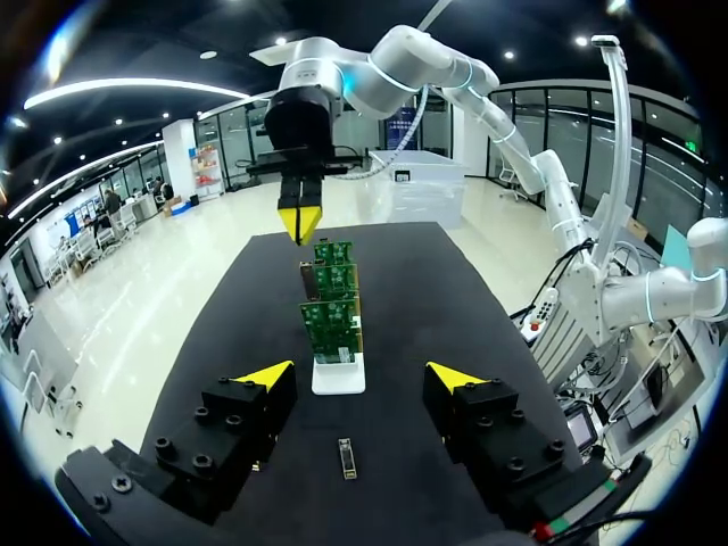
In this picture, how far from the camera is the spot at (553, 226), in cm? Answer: 59 centimeters
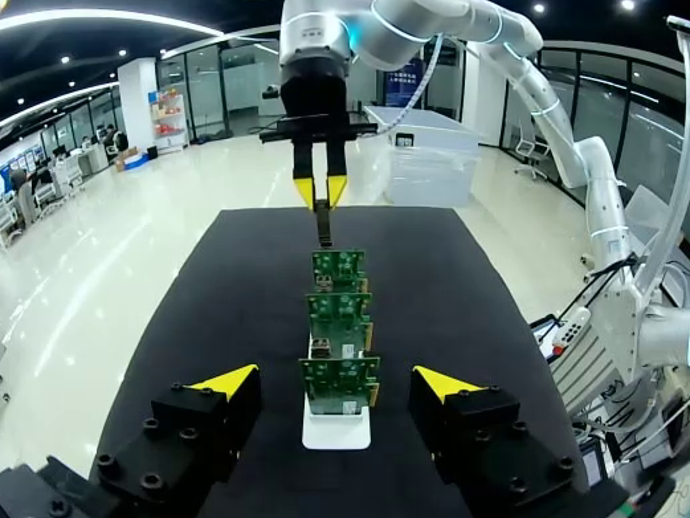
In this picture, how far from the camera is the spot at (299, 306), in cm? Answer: 47 centimeters
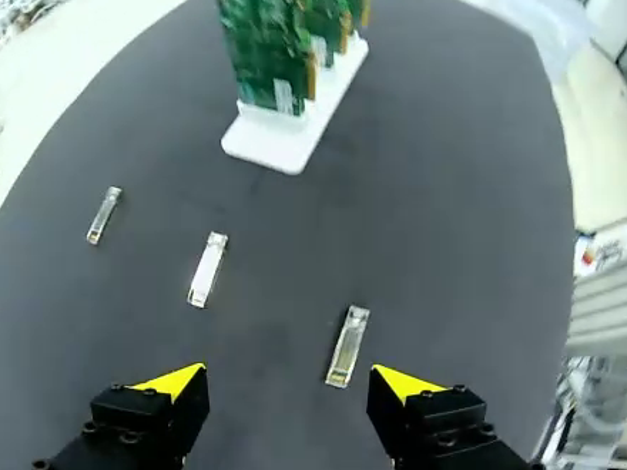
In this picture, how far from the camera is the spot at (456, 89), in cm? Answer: 32 centimeters
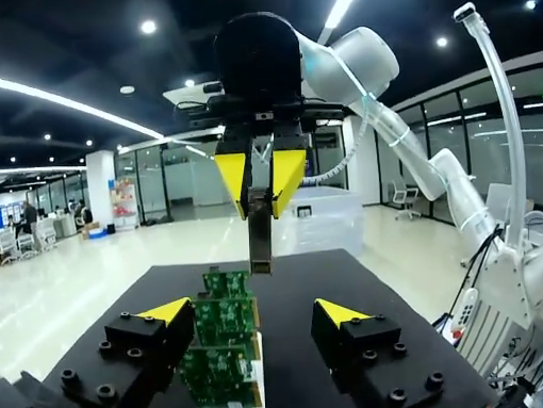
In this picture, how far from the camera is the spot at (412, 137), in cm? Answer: 56 centimeters
